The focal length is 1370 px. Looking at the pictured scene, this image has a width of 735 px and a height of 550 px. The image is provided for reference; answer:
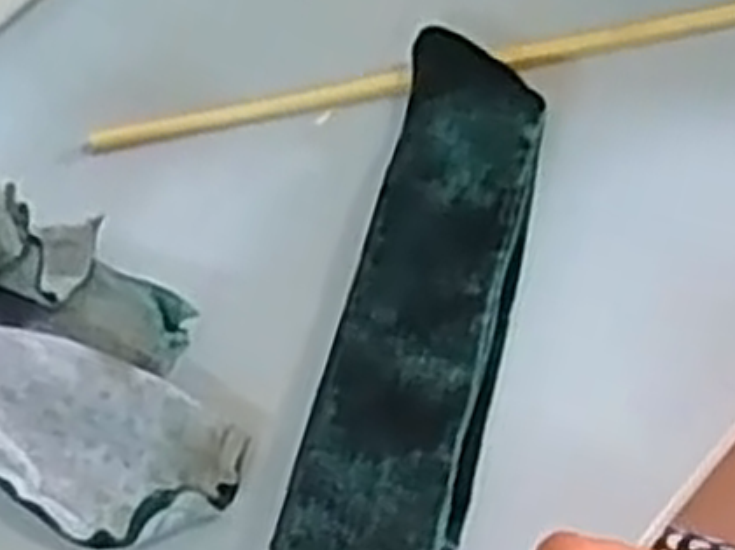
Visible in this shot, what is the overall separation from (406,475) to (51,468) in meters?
0.099

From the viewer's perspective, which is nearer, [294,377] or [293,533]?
[293,533]

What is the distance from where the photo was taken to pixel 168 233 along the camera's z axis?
0.426m

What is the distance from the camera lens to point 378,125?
0.439m

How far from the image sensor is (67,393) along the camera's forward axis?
1.273ft

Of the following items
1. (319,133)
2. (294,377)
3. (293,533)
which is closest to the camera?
(293,533)

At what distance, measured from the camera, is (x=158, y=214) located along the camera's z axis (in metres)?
0.429

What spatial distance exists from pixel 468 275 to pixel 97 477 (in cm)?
11.7

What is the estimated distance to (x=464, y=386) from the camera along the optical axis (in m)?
0.371

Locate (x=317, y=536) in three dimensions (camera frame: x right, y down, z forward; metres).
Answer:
(-0.013, 0.066, 0.345)

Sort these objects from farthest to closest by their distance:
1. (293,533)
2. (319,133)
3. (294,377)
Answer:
(319,133) → (294,377) → (293,533)

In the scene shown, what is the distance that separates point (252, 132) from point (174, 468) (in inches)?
4.66

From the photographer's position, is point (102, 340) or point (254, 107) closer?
point (102, 340)

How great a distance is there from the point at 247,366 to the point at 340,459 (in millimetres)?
58

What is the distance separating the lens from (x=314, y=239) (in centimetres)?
42.6

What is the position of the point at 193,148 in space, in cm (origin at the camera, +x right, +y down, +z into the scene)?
(-5.5, -4.0, 44.2)

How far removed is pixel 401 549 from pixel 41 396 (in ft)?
0.373

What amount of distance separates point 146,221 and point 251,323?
49 millimetres

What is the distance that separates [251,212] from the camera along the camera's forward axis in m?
0.431

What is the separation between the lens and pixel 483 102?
1.361 feet

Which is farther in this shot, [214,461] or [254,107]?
[254,107]

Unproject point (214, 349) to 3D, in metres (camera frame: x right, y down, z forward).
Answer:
(-0.045, 0.022, 0.404)

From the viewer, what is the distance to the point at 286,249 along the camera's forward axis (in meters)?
0.425
